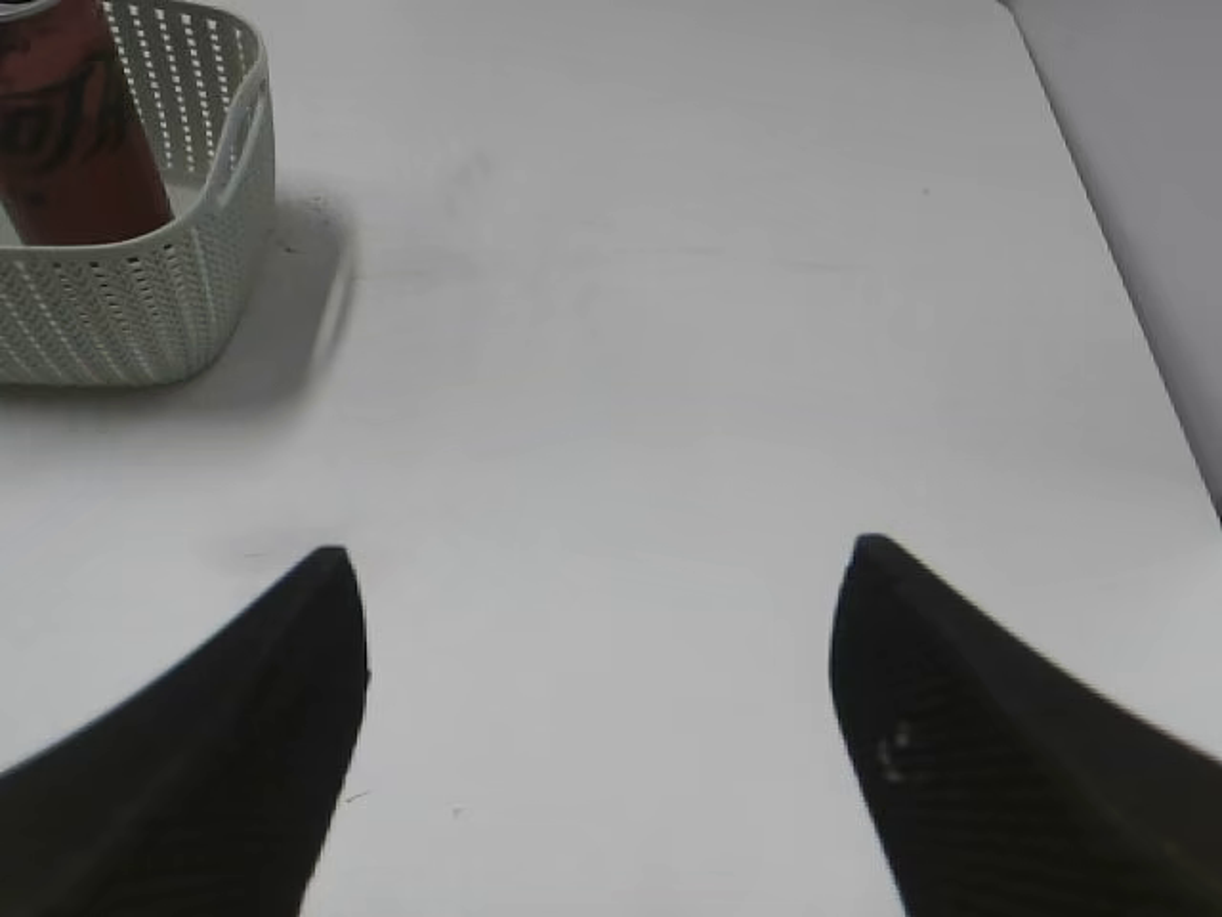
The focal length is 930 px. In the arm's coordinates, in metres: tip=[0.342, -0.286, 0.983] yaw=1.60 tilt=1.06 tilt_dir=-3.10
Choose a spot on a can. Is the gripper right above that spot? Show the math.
Can: pixel (67, 134)
Where the gripper would land: (609, 897)
Gap right in the picture ≈ -0.181 m
Gap up in the picture ≈ 0.220 m
Picture right, in the arm's axes = (cos(yaw), sin(yaw)) = (cos(1.60), sin(1.60)) = (-0.029, 1.000)
Picture up, in the arm's axes = (-sin(yaw), cos(yaw)) = (-1.000, -0.029)
Move = gap right × picture right + gap up × picture up = -0.181 × (-0.029, 1.000) + 0.220 × (-1.000, -0.029) = (-0.215, -0.187) m
New position = tip + move = (0.342, -0.286) + (-0.215, -0.187) = (0.127, -0.473) m
Length of the move = √((-0.215)² + (-0.187)²) = 0.285 m
Lined up (within 0.02 m)? 0.285 ≥ 0.02, so no
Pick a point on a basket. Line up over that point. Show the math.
Basket: pixel (193, 268)
Where the gripper would land: (609, 897)
Gap right in the picture ≈ -0.143 m
Gap up in the picture ≈ 0.190 m
Picture right, in the arm's axes = (cos(yaw), sin(yaw)) = (cos(1.60), sin(1.60)) = (-0.029, 1.000)
Picture up, in the arm's axes = (-sin(yaw), cos(yaw)) = (-1.000, -0.029)
Move = gap right × picture right + gap up × picture up = -0.143 × (-0.029, 1.000) + 0.190 × (-1.000, -0.029) = (-0.186, -0.149) m
New position = tip + move = (0.342, -0.286) + (-0.186, -0.149) = (0.156, -0.435) m
Length of the move = √((-0.186)² + (-0.149)²) = 0.238 m
Lined up before the move (within 0.02 m)? 0.238 ≥ 0.02, so no
